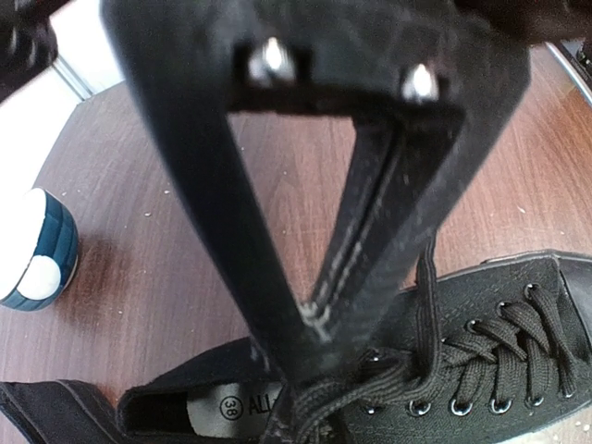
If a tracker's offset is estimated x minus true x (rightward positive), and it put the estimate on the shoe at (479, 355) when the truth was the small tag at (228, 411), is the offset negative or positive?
positive

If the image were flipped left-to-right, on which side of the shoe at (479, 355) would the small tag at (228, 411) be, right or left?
right

